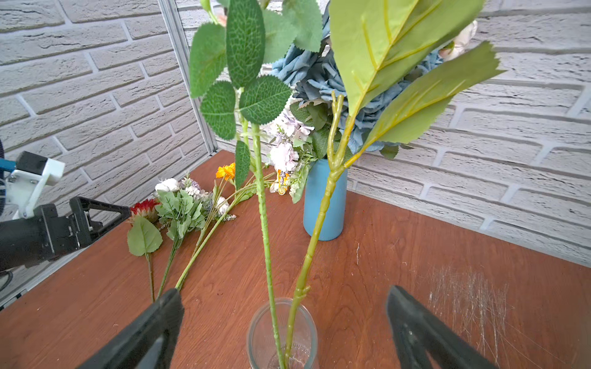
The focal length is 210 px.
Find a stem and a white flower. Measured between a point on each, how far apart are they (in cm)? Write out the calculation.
Stem: pixel (148, 258), depth: about 50.7 cm
White flower: pixel (169, 185), depth: about 53.4 cm
Offset in the image plane: about 17.0 cm
Depth offset = 53.4 - 50.7 = 2.7 cm
Total distance = sqrt(offset in the image plane^2 + depth offset^2) = sqrt(17.0^2 + 2.7^2) = 17.2 cm
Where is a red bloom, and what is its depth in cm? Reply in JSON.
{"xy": [144, 209], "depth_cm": 55.1}
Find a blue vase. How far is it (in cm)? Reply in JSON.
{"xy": [331, 231], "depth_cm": 47.3}
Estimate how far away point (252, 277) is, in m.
0.45
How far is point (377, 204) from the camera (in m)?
0.57
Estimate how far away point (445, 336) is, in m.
0.07
